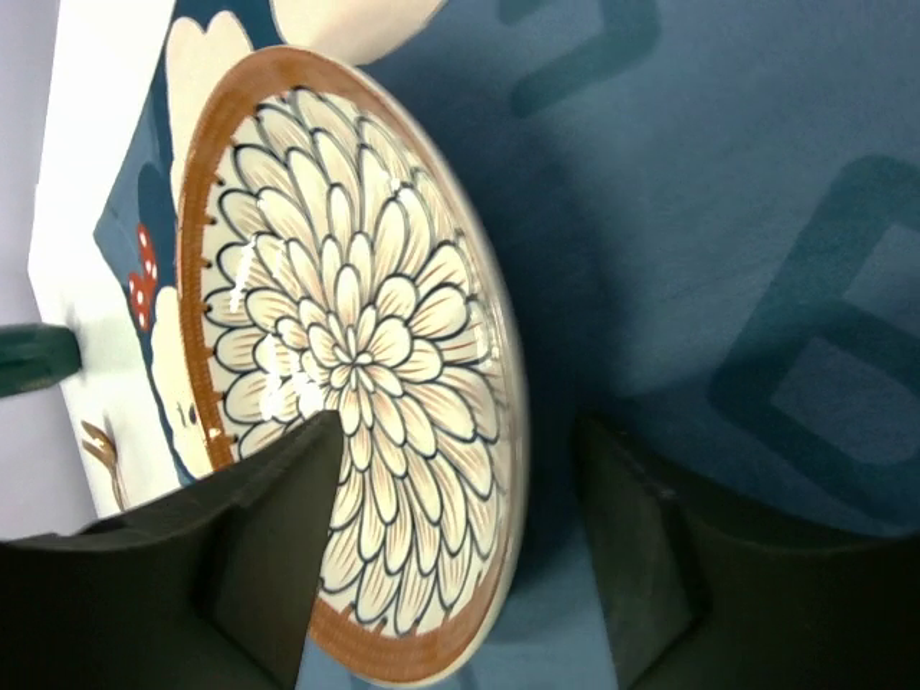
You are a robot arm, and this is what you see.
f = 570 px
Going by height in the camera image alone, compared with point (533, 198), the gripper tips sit lower.
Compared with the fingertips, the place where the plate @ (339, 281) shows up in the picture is higher.
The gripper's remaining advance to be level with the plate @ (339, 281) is 70 mm.
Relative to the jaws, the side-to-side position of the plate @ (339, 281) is 42 mm to the left.
